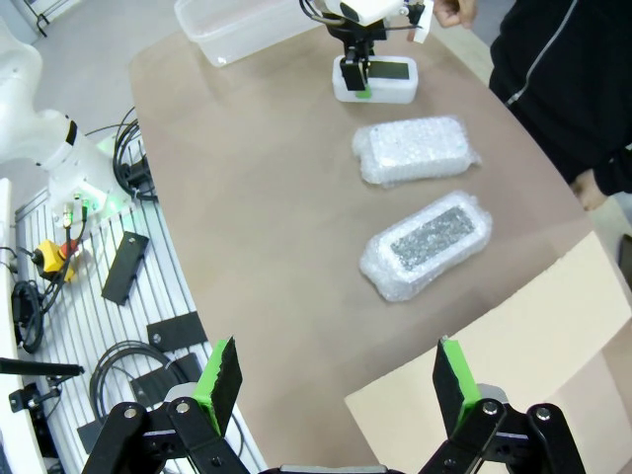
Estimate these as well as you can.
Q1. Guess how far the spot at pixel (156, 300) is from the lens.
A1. 0.644 meters.

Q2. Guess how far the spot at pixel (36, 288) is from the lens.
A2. 0.643 meters.

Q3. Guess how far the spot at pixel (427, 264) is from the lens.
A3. 0.413 meters.

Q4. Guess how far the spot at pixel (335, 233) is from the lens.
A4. 0.493 meters.

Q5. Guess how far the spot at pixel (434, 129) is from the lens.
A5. 0.472 meters.

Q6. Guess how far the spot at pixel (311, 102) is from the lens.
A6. 0.574 meters.

